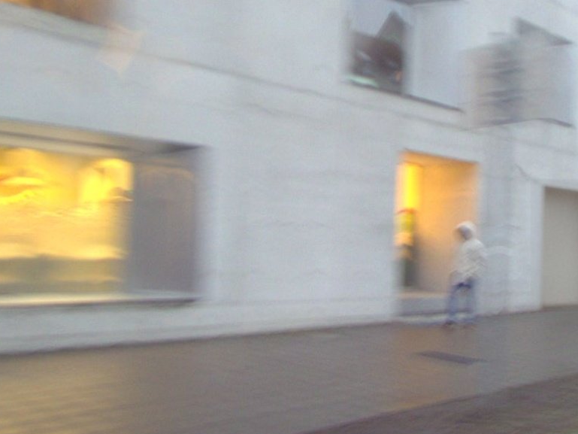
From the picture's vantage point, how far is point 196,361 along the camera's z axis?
8.72m

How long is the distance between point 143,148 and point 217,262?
188cm

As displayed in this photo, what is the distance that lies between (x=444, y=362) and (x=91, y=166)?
944 centimetres

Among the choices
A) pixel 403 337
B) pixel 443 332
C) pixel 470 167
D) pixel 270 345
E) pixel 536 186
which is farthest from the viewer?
pixel 536 186

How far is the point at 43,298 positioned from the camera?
9.43m

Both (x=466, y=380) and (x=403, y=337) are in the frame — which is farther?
(x=403, y=337)

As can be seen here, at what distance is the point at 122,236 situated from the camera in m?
10.4

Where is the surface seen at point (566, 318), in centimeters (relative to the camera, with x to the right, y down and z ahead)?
(568, 199, 1487)

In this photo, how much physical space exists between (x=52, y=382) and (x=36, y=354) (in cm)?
175

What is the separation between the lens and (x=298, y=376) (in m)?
7.92

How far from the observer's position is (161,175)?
1064cm

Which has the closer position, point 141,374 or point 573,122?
point 141,374

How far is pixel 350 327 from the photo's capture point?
40.7 ft

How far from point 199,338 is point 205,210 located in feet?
5.77

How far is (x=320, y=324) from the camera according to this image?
12.3m

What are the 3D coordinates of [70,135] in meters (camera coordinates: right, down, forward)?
(-2.74, -0.98, 9.65)

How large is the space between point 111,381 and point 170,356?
158cm

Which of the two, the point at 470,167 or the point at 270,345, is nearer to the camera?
the point at 270,345

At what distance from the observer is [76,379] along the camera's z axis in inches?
297

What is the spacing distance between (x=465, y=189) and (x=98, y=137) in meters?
8.33

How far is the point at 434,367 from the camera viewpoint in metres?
8.82

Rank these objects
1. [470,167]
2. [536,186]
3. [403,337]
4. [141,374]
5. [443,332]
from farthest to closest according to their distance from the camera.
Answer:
[536,186], [470,167], [443,332], [403,337], [141,374]

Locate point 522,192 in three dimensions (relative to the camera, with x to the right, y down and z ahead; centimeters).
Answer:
(517, -50, 1629)
